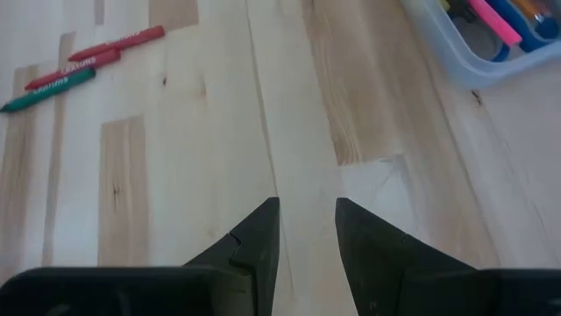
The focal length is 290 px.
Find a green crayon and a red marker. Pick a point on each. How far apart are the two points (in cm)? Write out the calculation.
Green crayon: at (57, 87), depth ≈ 24.0 cm
Red marker: at (146, 35), depth ≈ 24.4 cm
Offset in the image plane ≈ 8.8 cm
Depth offset = 24.4 - 24.0 = 0.4 cm
Total distance = sqrt(offset in the image plane^2 + depth offset^2) = sqrt(8.8^2 + 0.4^2) = 8.8 cm
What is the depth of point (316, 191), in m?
0.190
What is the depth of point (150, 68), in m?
0.237
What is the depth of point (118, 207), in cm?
20.7
